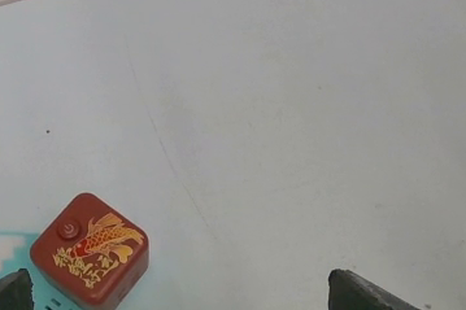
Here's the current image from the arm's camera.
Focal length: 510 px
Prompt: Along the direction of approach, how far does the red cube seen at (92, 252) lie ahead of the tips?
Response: 3.9 inches

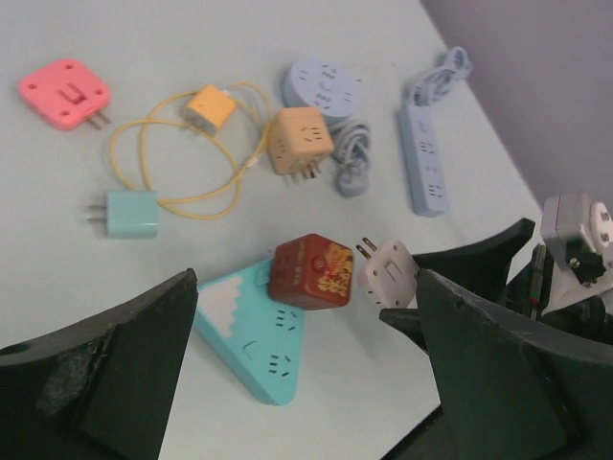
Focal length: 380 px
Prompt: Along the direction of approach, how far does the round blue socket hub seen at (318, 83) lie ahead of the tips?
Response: 14.7 inches

